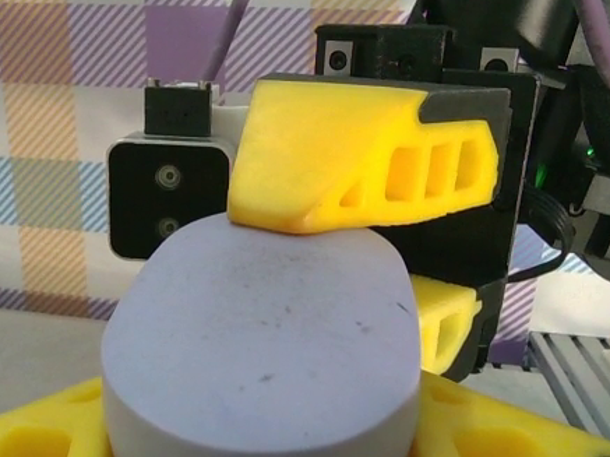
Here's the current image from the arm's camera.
depth of the case at (268, 347)
A) 6 cm B) 3 cm C) 13 cm
A) 6 cm
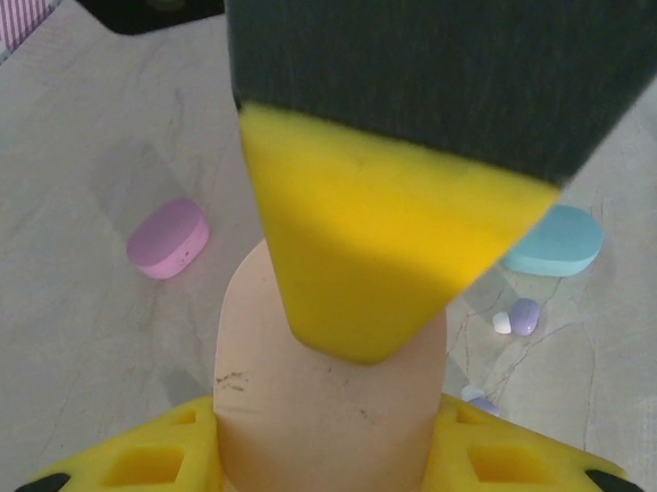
depth of the teal case at (554, 240)
A) 26 cm B) 13 cm C) 7 cm D) 49 cm
A) 26 cm
